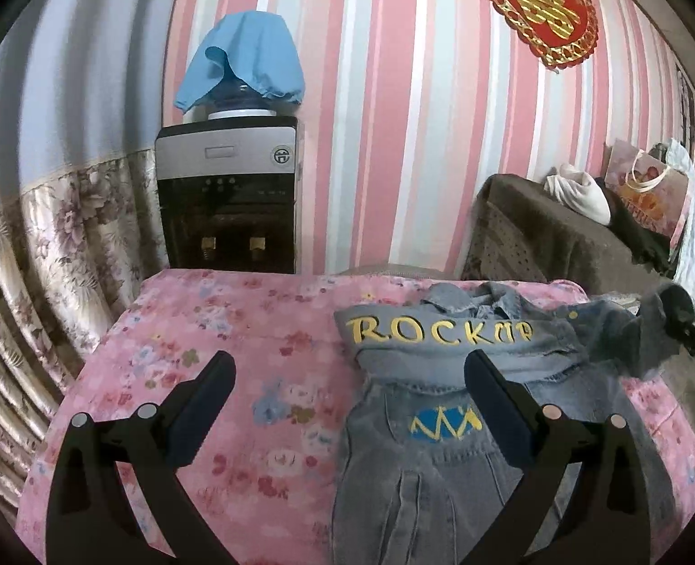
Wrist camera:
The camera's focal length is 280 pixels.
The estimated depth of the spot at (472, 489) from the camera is 7.5 inches.
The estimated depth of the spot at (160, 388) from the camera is 10.5 inches.
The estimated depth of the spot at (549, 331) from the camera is 14.9 inches.
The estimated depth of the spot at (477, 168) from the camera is 34.7 inches.
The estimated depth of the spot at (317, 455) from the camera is 9.2 inches.
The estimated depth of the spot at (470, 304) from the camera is 15.5 inches.
